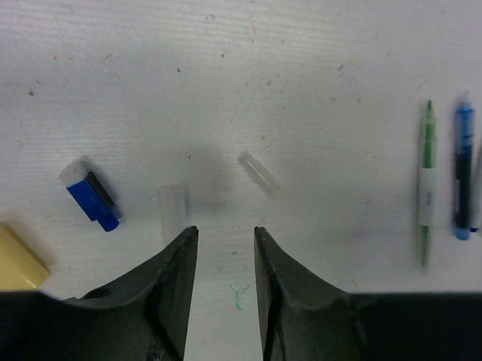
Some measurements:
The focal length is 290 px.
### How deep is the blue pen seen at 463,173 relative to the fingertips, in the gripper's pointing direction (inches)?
Close to 3 inches.

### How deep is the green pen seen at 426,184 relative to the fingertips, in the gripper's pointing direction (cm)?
That'd be 6 centimeters.

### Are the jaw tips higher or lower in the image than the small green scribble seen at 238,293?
The jaw tips are higher in the image.

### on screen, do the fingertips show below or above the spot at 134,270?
The fingertips appear above the spot at 134,270 in the image.

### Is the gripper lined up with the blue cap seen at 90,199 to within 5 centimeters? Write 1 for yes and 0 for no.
0

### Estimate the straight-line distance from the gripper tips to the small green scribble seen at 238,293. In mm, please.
roughly 87 millimeters

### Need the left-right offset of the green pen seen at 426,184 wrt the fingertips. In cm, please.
Roughly 14 centimeters right for the green pen seen at 426,184.

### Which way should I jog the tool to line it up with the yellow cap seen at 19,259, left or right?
Should be left.

